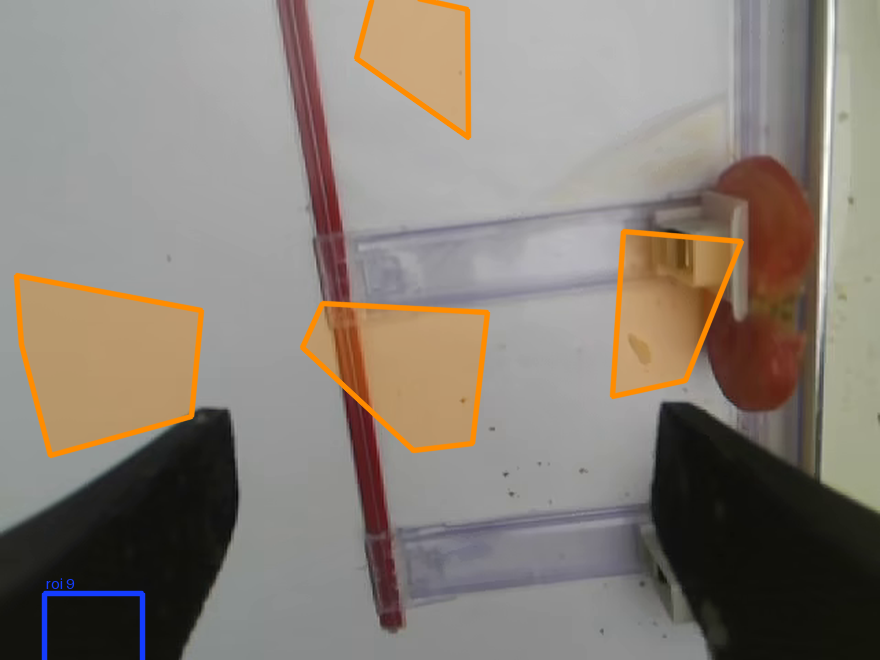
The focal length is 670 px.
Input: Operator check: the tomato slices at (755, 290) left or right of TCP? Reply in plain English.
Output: Relative to the gripper, the tomato slices at (755, 290) is on the right.
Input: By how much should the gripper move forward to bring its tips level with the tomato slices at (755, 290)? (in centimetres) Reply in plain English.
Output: The approach depth from the fingertips to the tomato slices at (755, 290) is about 10.8 cm.
